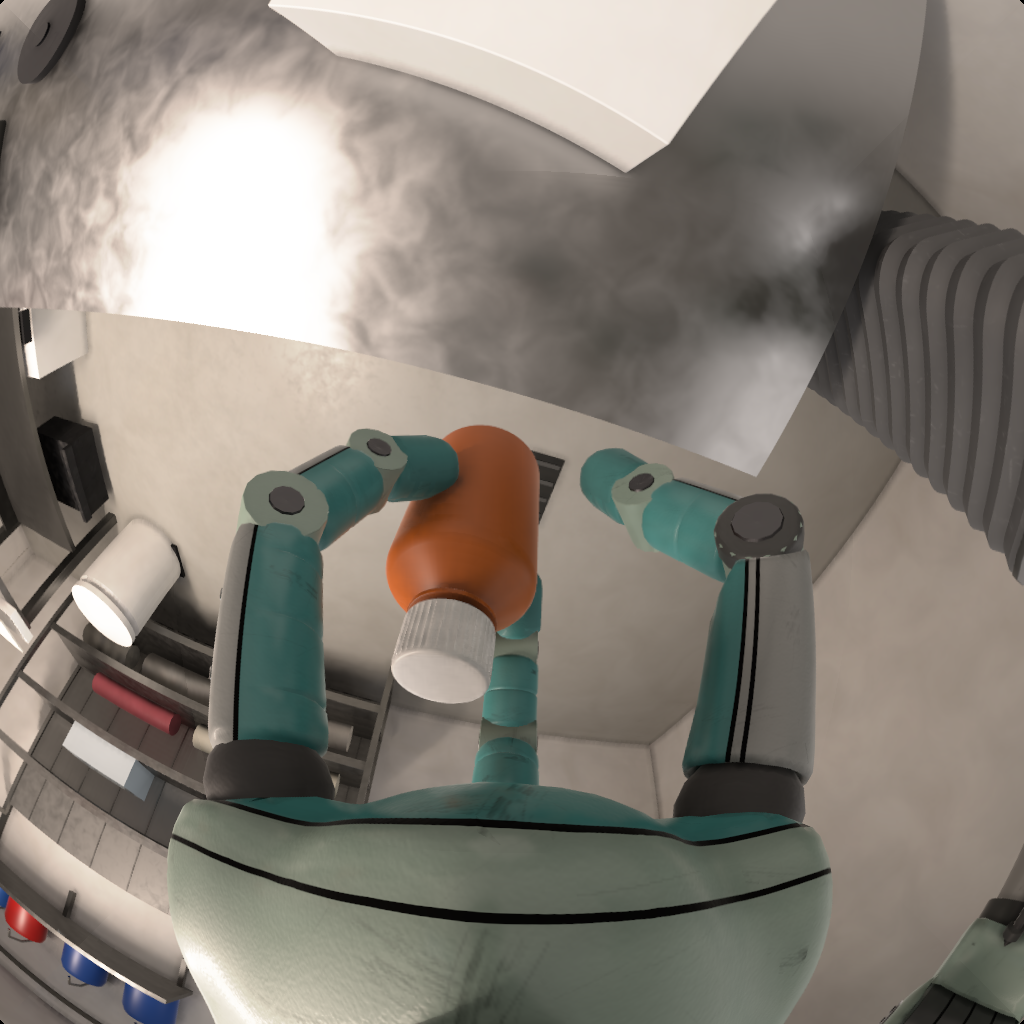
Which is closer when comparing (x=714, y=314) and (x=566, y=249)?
(x=566, y=249)

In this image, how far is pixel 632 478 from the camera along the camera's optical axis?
0.104 m

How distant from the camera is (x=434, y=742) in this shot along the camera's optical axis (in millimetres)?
2458

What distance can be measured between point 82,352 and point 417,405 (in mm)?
1699

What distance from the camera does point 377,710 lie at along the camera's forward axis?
6.538ft

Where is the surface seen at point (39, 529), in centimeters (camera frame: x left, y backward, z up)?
(267.6, -140.4, -9.9)

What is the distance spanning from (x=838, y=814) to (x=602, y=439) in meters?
1.902

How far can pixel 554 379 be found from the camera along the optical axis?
0.438 meters

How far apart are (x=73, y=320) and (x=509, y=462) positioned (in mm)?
2278

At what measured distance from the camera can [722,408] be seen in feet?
1.455

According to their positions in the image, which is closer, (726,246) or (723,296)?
(726,246)

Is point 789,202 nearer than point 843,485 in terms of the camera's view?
Yes

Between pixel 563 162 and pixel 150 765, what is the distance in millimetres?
2479

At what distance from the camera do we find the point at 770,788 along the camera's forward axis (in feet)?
0.128

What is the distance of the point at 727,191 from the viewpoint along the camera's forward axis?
30.7cm

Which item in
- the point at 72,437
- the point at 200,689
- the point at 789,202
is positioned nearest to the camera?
the point at 789,202

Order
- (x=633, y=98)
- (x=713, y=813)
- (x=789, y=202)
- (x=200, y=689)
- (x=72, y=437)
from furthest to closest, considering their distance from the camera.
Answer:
(x=200, y=689)
(x=72, y=437)
(x=789, y=202)
(x=633, y=98)
(x=713, y=813)

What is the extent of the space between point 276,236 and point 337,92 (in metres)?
0.168

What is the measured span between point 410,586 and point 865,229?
1.869 feet

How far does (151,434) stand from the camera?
1486 millimetres

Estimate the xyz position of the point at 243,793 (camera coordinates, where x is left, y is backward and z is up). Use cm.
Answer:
(3.2, -3.8, -3.4)

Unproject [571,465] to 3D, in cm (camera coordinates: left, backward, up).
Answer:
(-21.1, -152.5, 16.5)

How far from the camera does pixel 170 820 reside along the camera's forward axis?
54.39 inches
